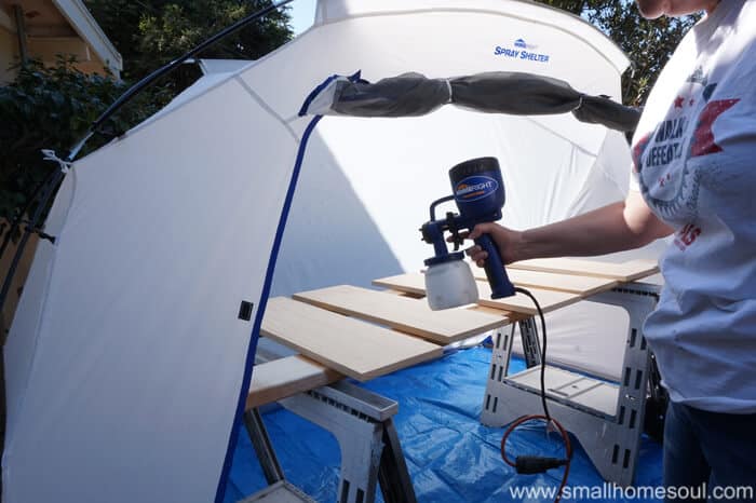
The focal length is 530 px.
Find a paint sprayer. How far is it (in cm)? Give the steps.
Pixel: (472, 212)
Endpoints: (453, 307), (480, 158)
Apparent span = √((480 - 453)² + (307 - 158)²) = 151 px
True span ≈ 30.2 cm
Distance from the camera = focal length · true span / apparent span = 530 · 30.2 / 151 = 106.0 cm
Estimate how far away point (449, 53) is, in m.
1.732
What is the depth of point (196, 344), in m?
1.118
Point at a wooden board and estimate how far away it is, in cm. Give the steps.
Pixel: (404, 313)
Endpoints: (296, 294), (505, 324)
Apparent span = √((505 - 296)² + (324 - 294)²) = 211 px
True span ≈ 55.1 cm
Distance from the camera = focal length · true span / apparent span = 530 · 55.1 / 211 = 138.4 cm
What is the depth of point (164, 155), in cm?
113.3
